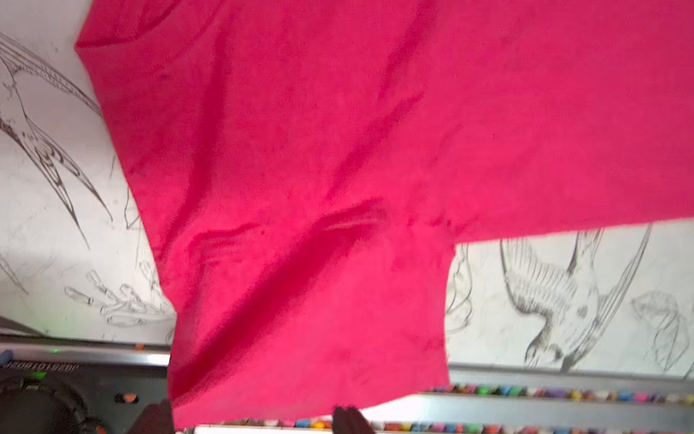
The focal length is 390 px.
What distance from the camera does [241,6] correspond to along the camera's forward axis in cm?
21.3

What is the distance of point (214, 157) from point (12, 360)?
0.571 ft

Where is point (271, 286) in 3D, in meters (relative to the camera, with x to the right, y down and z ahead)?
(-0.050, 0.042, 0.248)

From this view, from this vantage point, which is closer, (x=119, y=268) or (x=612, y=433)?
(x=119, y=268)

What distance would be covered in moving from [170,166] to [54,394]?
14.5cm

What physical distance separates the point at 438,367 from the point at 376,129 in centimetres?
16.4

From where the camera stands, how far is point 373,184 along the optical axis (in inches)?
10.23

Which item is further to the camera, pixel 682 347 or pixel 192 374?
pixel 682 347

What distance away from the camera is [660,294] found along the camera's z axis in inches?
13.87

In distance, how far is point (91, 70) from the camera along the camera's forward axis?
0.193 meters

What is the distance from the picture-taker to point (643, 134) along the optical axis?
31.6 centimetres

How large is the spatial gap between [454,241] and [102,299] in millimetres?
233

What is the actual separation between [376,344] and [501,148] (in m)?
0.146

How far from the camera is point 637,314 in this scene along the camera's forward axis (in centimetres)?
35.0

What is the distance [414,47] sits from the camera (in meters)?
0.250

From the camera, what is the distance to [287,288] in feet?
0.816

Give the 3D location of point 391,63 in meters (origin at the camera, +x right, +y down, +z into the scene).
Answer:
(0.024, -0.088, 0.248)

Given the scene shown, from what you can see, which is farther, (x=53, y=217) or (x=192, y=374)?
(x=192, y=374)

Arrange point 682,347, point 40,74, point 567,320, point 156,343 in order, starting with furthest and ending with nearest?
point 682,347 → point 567,320 → point 156,343 → point 40,74

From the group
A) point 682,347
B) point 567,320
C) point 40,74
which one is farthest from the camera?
point 682,347

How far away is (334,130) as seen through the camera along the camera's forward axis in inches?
9.64

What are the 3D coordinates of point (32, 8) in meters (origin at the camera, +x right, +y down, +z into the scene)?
(-0.170, -0.108, 0.177)

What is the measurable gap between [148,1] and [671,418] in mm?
477
